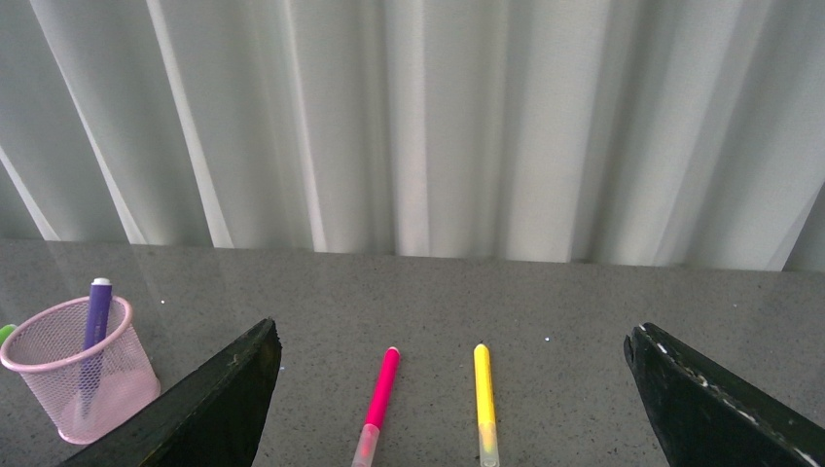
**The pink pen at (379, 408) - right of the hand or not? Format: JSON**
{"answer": false}

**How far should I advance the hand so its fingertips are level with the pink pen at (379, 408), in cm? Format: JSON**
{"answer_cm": 18.0}

